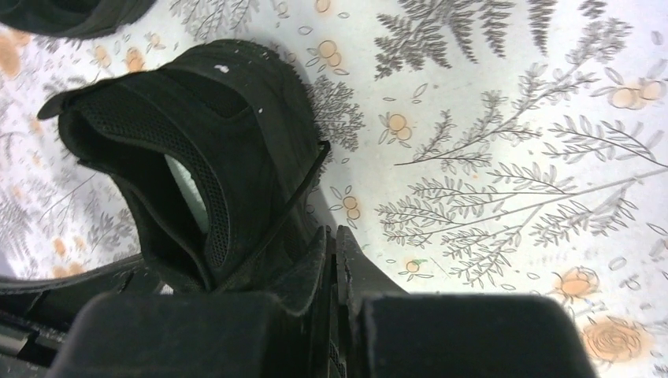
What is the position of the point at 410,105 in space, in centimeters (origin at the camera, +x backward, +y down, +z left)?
(-19.2, -4.9, -4.2)

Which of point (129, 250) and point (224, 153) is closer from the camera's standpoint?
point (224, 153)

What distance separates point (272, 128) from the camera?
177 mm

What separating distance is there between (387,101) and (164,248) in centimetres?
14.7

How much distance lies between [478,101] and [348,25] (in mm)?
83

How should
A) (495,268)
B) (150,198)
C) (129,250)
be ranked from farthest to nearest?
(129,250) → (495,268) → (150,198)

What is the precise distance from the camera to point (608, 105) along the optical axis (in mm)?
157

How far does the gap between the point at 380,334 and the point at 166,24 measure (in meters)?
0.277

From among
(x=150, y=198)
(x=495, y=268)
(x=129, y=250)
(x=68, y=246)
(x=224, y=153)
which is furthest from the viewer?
(x=68, y=246)

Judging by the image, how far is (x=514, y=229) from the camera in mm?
191

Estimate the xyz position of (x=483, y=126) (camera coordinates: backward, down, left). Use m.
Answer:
(-0.181, -0.035, -0.078)

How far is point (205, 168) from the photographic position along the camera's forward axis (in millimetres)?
149

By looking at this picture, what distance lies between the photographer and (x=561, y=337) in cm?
3.1

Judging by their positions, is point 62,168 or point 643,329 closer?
point 643,329

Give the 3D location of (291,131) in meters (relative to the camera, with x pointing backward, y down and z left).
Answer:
(-0.189, -0.034, 0.026)

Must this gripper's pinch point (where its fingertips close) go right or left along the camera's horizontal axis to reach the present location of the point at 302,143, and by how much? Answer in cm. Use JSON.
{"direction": "left", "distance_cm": 2.0}

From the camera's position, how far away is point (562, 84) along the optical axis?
0.529ft

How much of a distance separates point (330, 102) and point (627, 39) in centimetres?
14.6

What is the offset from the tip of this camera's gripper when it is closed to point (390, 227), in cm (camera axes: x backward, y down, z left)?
(-7.1, 0.4, -3.5)

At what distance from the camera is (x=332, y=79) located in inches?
8.08

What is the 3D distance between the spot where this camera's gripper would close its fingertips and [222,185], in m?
0.054

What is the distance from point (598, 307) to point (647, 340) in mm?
28

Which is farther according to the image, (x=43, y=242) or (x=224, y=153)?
(x=43, y=242)

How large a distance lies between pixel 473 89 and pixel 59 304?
0.289 m

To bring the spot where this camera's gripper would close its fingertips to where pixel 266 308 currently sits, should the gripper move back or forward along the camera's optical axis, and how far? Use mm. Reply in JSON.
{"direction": "back", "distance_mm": 116}

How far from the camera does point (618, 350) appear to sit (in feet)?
0.618

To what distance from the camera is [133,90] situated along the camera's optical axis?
0.140 metres
